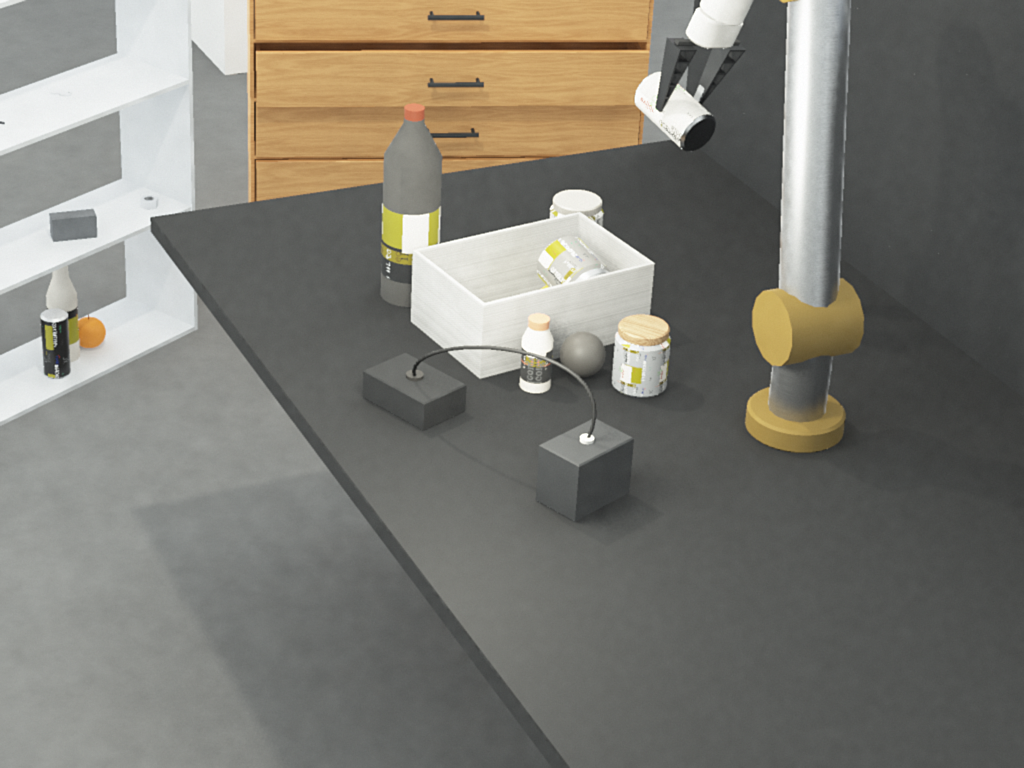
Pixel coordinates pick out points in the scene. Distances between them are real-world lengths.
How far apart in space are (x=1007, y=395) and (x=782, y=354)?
43.4 centimetres

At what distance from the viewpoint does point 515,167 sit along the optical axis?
393.1cm

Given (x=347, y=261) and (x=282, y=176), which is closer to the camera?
(x=347, y=261)

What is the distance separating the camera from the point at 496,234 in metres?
3.422

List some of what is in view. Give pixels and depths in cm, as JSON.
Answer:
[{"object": "ball", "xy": [583, 353], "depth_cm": 324.4}, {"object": "can", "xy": [676, 114], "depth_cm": 330.6}]

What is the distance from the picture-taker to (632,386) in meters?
3.227

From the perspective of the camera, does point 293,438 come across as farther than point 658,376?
Yes

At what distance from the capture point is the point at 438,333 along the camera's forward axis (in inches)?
131.70

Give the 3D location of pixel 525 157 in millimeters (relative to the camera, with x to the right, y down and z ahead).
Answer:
(30, -510, 5062)

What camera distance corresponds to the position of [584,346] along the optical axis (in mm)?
3246

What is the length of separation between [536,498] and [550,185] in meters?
1.018

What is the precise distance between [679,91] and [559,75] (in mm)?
1423

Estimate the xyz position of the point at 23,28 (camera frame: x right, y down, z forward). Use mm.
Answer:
(-1328, -966, 6111)

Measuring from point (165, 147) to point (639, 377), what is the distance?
1624 millimetres

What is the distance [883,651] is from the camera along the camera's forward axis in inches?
107.41

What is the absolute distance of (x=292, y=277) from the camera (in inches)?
138.58

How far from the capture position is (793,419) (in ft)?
10.279

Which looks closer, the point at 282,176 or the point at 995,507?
the point at 995,507
